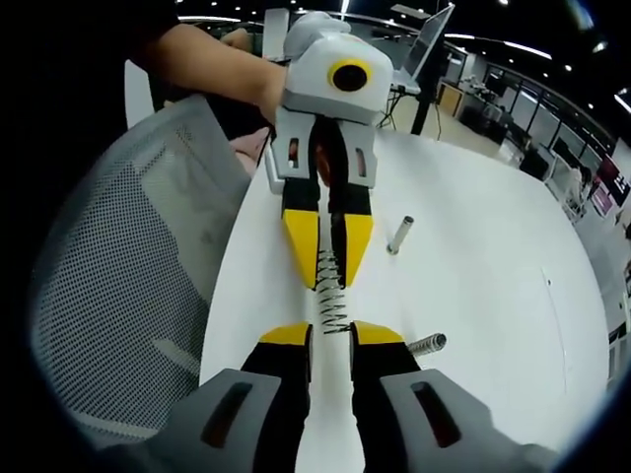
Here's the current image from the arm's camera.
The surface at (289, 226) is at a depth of 12.3 cm.
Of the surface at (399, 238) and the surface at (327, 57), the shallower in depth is the surface at (327, 57).
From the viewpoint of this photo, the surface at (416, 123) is 59.5 cm away.
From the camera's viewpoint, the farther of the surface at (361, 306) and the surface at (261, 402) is the surface at (361, 306).
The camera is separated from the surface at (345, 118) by 14.7 cm.
